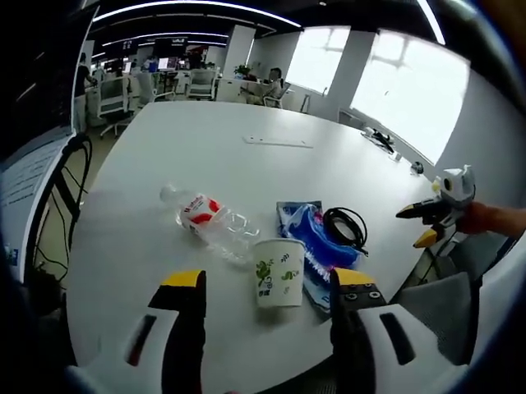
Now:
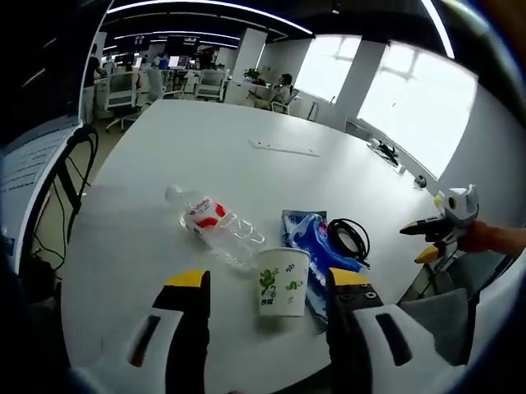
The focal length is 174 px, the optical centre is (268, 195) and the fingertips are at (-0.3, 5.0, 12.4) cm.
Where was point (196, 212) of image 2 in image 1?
[190, 209]
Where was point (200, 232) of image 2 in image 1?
[195, 229]
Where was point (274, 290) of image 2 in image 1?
[270, 280]
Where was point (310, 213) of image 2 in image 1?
[304, 203]
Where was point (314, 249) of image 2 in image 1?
[310, 240]
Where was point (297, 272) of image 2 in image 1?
[292, 261]
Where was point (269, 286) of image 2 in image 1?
[265, 278]
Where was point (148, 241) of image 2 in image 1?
[145, 242]
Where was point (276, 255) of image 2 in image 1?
[270, 246]
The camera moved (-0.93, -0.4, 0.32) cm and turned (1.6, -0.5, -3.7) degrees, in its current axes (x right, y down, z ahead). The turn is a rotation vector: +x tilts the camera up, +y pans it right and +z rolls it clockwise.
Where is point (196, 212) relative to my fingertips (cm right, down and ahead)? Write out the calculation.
In image 1: (190, 209)
Lens distortion: small
Without the rotation = (190, 209) rotated by (-1.6, 0.5, 3.7) degrees = (191, 209)
Disparity in x = 191 - 196 = -5 px, too small to triangulate
Depth ~ 21.8 cm
Right of the camera ~ -9.6 cm
Down from the camera ~ 2.2 cm
Offset = (right, down, depth) - fingertips = (-9.6, 2.2, 21.8) - (-0.3, 5.0, 12.4) = (-9.3, -2.8, 9.4) cm
Between the fingers? no
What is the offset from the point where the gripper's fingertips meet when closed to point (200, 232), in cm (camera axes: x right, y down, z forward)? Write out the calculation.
In image 1: (195, 229)
Lens distortion: small
Without the rotation = (195, 229) rotated by (-1.6, 0.5, 3.7) degrees = (194, 229)
Disparity in x = 194 - 200 = -6 px, too small to triangulate
Depth ~ 21.8 cm
Right of the camera ~ -9.2 cm
Down from the camera ~ 5.0 cm
Offset = (right, down, depth) - fingertips = (-9.2, 5.0, 21.8) - (-0.3, 5.0, 12.4) = (-8.9, 0.0, 9.4) cm
Between the fingers? no
